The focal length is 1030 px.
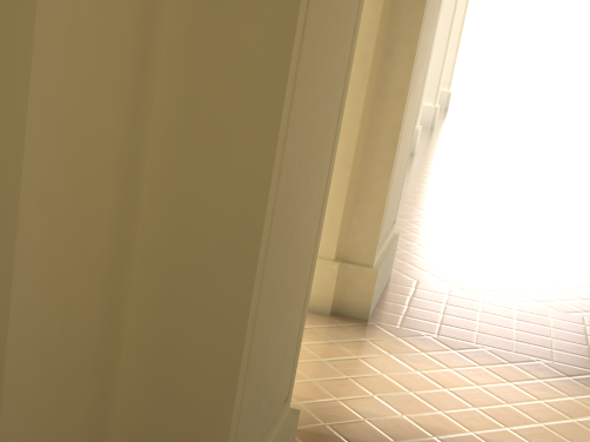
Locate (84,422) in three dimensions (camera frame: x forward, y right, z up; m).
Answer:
(3.50, -0.73, -0.70)

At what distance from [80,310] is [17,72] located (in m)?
0.94

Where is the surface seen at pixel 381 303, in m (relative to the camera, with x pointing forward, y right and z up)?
(8.73, 0.72, -0.70)

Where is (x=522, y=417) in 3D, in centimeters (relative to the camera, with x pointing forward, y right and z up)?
(679, 148, -129)

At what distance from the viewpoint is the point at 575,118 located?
1075 inches

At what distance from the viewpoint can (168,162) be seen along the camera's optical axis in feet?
11.8

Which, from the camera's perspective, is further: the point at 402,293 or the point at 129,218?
the point at 402,293

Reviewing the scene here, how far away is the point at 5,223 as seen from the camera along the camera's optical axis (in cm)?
268

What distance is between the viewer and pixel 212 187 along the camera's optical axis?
3.59 metres

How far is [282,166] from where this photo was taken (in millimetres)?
3683

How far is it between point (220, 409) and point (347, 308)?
4547 mm

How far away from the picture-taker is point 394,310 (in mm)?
8601

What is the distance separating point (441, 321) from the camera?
8.53 meters

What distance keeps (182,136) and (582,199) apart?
1271 cm

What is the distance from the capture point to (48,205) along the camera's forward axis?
9.34 ft

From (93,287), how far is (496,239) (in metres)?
9.05

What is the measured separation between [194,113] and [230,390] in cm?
101

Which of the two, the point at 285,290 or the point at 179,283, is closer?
the point at 179,283

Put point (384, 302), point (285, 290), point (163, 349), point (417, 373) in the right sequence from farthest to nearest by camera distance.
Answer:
point (384, 302) → point (417, 373) → point (285, 290) → point (163, 349)

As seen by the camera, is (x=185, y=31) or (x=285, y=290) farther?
(x=285, y=290)

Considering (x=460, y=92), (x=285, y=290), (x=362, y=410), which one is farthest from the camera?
(x=460, y=92)

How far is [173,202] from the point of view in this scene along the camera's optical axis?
363cm

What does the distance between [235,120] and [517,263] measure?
7.84 m
